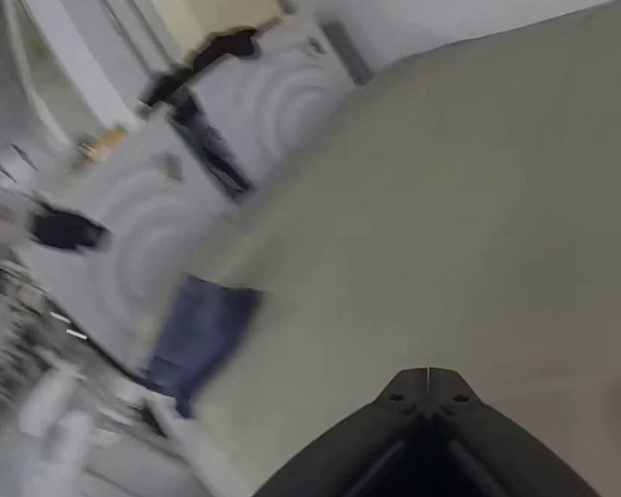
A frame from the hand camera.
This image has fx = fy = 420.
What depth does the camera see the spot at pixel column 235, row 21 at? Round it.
about 56 in
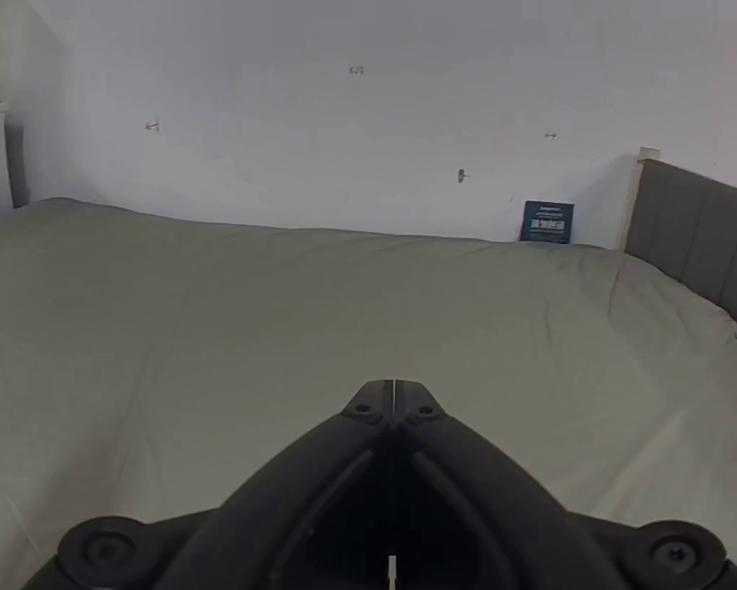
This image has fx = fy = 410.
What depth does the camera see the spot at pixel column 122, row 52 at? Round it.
about 40 in
